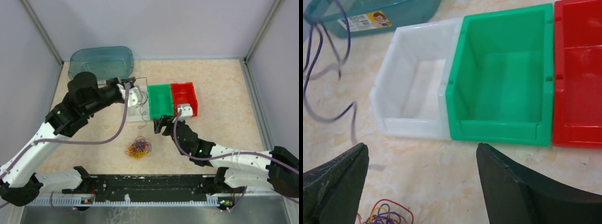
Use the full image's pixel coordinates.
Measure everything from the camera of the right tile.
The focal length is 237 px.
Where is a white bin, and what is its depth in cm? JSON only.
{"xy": [416, 127], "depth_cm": 33.6}
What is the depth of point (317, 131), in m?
0.47
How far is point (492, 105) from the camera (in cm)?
34.8
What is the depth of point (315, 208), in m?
0.08
